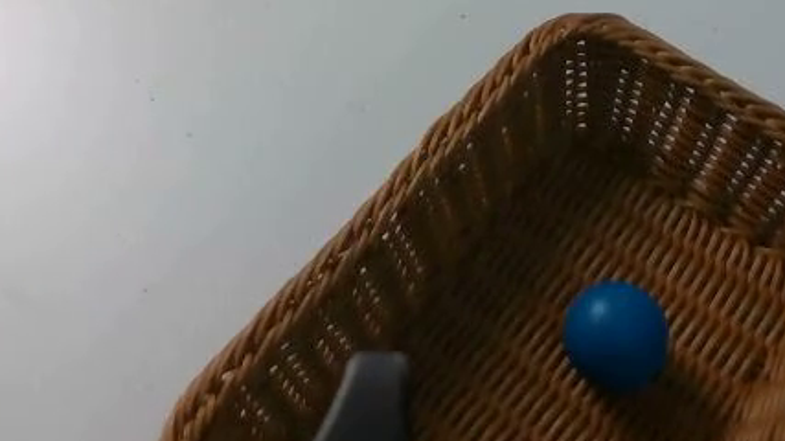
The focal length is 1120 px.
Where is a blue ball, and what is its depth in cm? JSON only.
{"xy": [616, 329], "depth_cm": 46.3}
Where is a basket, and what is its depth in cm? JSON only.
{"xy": [600, 157], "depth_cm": 55.9}
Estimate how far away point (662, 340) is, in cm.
46.8
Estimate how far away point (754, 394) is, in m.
0.484
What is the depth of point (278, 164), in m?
0.566
